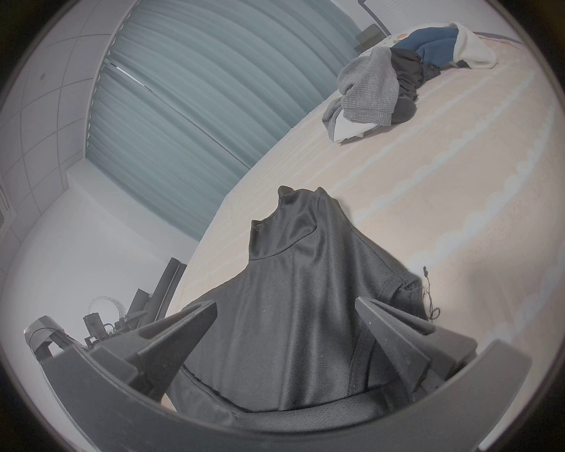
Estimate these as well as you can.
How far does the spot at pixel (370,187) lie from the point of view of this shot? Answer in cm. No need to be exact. That's 17 centimetres.
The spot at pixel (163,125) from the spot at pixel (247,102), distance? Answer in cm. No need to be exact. Best guess: 92 centimetres.
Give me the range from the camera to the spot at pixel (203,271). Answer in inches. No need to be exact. It's roughly 20 inches from the lens.
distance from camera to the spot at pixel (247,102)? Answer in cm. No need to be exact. The spot at pixel (247,102) sits about 109 centimetres away.
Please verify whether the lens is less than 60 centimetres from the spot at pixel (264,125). nope
